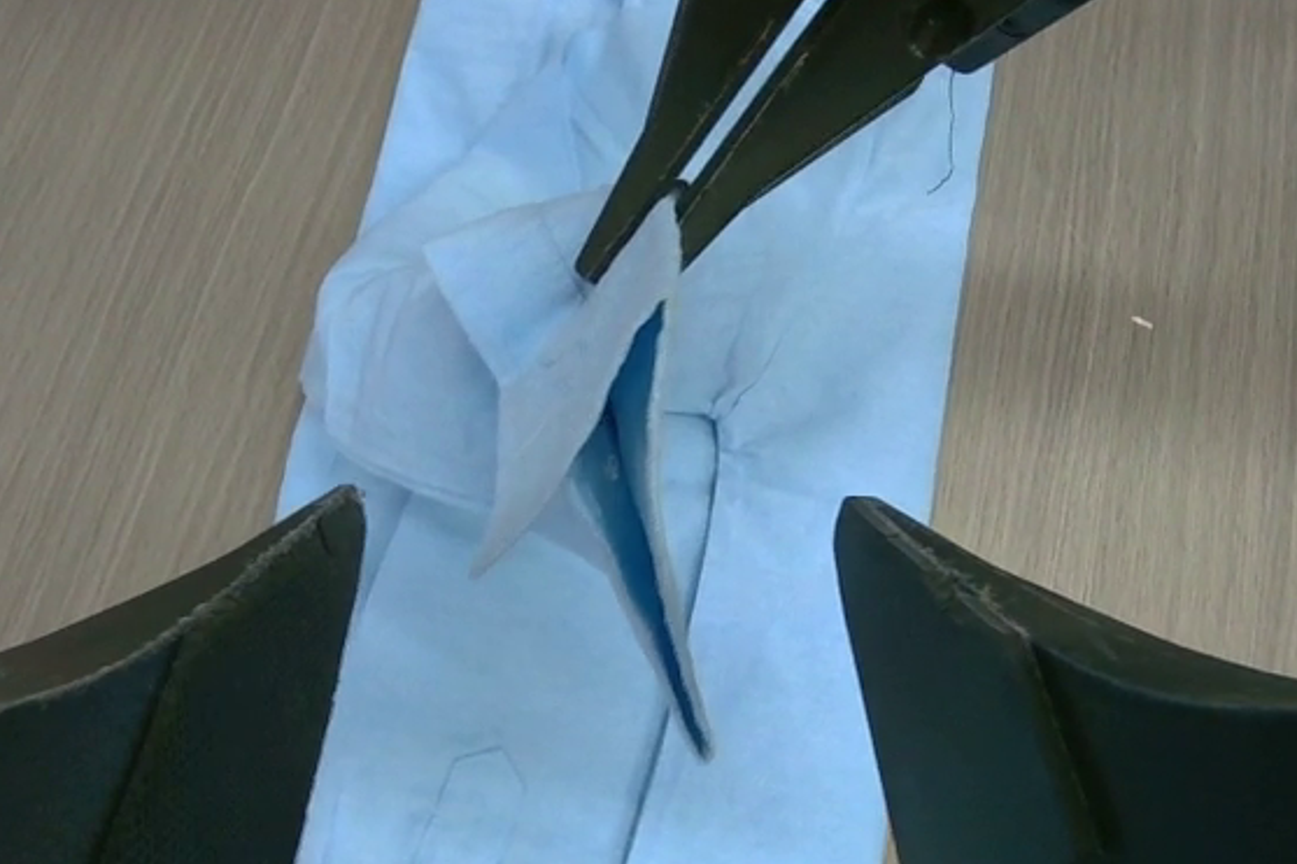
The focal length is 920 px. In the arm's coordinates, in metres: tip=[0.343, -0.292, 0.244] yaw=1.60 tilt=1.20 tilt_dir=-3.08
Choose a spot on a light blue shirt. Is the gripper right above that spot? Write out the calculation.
Light blue shirt: pixel (597, 744)
Where the gripper would land: (666, 620)
Error right in the picture ≈ -0.026 m
Error up in the picture ≈ -0.045 m
Picture right, in the arm's axes = (cos(yaw), sin(yaw)) = (cos(1.60), sin(1.60)) = (-0.029, 1.000)
Picture up, in the arm's axes = (-sin(yaw), cos(yaw)) = (-1.000, -0.029)
Move = error right * picture right + error up * picture up = -0.026 * (-0.029, 1.000) + (-0.045) * (-1.000, -0.029) = (0.046, -0.025) m
Target = tip + move = (0.343, -0.292) + (0.046, -0.025) = (0.389, -0.317) m
Distance to move = sqrt(0.046^2 + (-0.025)^2) = 0.052 m
Lined up (within 0.02 m)? 0.052 >= 0.02, so no
